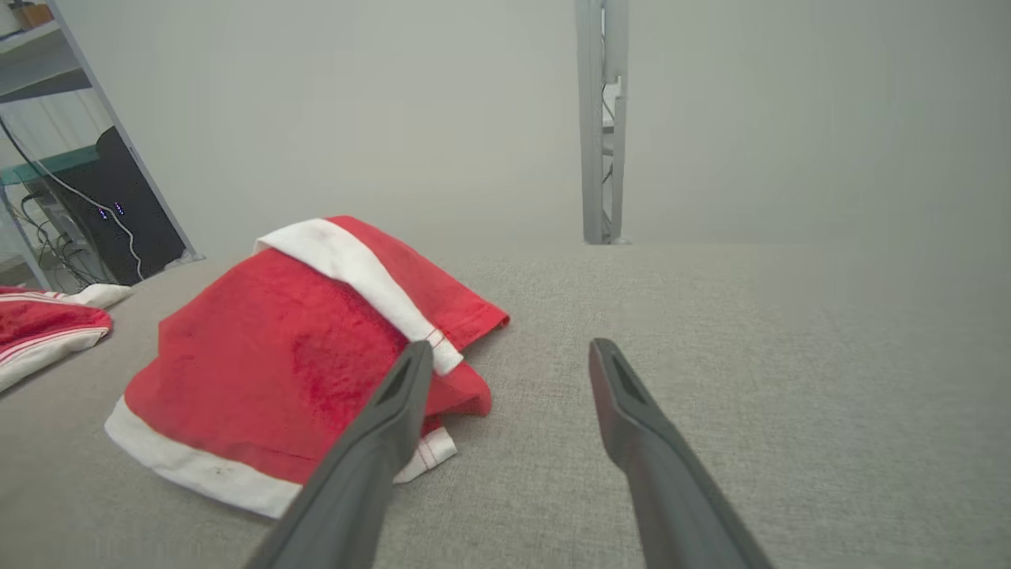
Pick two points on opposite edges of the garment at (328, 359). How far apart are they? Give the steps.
Real size ~ 14.0 cm
Opposite edges: (247, 508), (395, 239)
Apparent size = sqrt((395 - 247)**2 + (508 - 239)**2) = 307 px
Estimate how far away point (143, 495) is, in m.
0.208
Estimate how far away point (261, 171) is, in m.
0.793
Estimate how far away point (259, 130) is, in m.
0.743
